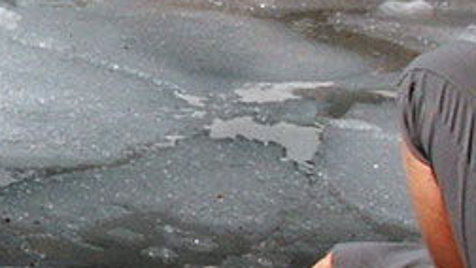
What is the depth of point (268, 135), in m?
4.504
